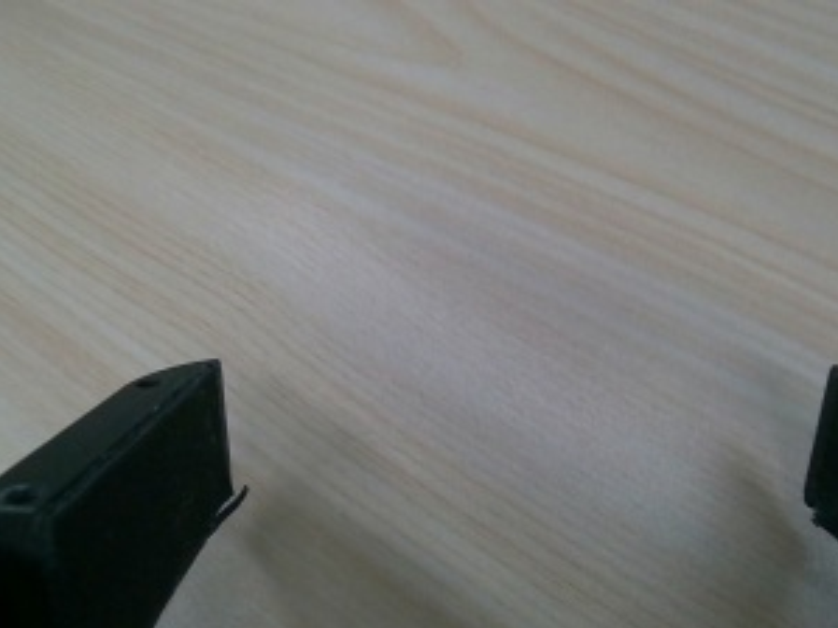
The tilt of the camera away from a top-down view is 28°.
